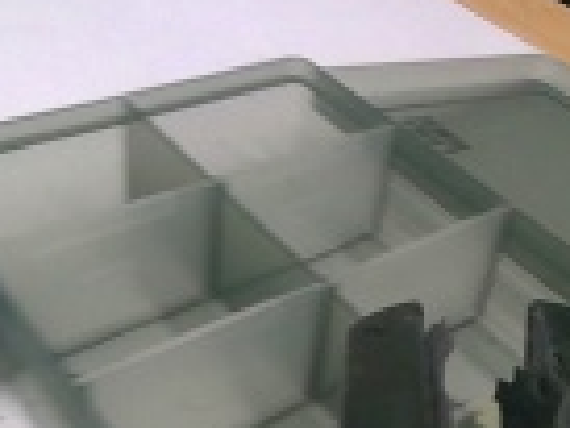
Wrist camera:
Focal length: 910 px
The estimated depth of the box located at x=205, y=238 from the camera is 25.3 centimetres.
Comparing how far point x=189, y=101 and point x=135, y=400 are from the camera, the nearer is point x=135, y=400.
Along the optical axis, point x=314, y=56 lies beyond point x=542, y=143 by 6.2 centimetres.
Going straight from the box located at x=205, y=238 to point x=135, y=400 covers 6.7 centimetres.
Measured from the camera, point x=476, y=301 is 26.1 centimetres away.
Looking at point x=513, y=218 and point x=522, y=6, what sits nearer the lens is point x=513, y=218.
Straight-line distance, point x=522, y=6 to point x=476, y=301: 31.2 centimetres.
